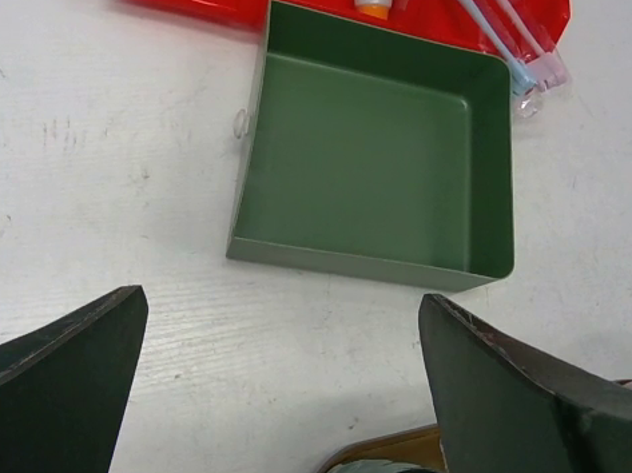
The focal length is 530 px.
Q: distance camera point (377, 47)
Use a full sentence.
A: Point (377, 47) sits 41.5 cm from the camera.
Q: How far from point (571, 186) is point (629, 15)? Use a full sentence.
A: The Euclidean distance from point (629, 15) to point (571, 186) measures 22.7 cm.
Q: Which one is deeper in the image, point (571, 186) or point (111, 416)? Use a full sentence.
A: Of point (111, 416) and point (571, 186), the more distant from the viewpoint is point (571, 186).
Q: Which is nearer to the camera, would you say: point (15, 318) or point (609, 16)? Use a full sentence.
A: Comparing point (15, 318) with point (609, 16), the nearer to the camera is point (15, 318).
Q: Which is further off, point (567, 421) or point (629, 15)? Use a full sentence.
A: Of point (567, 421) and point (629, 15), the more distant from the viewpoint is point (629, 15).
